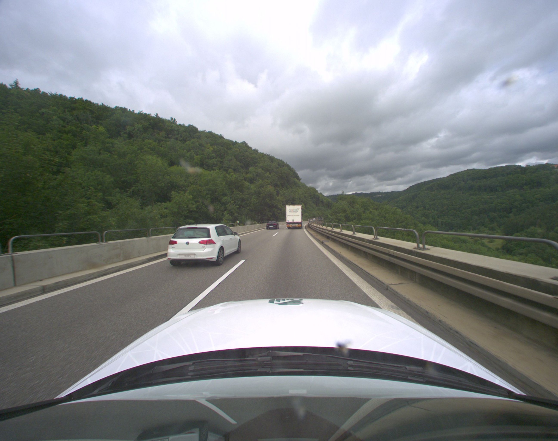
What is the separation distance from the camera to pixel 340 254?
27.6 ft

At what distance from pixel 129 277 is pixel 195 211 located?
4853cm

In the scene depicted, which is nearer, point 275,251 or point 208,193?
point 275,251

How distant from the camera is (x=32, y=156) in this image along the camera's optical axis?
28.3 feet

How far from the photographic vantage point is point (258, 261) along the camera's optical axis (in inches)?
310

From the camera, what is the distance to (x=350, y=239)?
857 cm

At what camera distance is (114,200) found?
144ft

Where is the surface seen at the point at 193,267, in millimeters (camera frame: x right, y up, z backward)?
(-2401, -1264, -5594)

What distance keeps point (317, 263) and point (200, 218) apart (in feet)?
156

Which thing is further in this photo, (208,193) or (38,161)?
(208,193)

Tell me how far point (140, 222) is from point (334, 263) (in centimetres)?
1284

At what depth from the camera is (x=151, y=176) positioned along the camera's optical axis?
48.1m

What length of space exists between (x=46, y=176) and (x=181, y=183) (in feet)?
163

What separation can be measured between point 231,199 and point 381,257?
2321 inches

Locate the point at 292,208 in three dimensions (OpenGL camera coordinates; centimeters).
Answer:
(152, 161, -3293)

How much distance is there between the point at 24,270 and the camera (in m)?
4.84

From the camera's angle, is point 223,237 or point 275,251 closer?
point 223,237

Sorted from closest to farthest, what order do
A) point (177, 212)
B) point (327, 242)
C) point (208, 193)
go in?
point (327, 242) < point (177, 212) < point (208, 193)

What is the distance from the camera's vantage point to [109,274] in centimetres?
617

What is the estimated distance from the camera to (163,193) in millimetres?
53466

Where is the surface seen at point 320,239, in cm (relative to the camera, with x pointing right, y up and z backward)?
(267, -143, -1490)

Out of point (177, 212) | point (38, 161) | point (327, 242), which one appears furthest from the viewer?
point (177, 212)

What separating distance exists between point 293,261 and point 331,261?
1375 millimetres
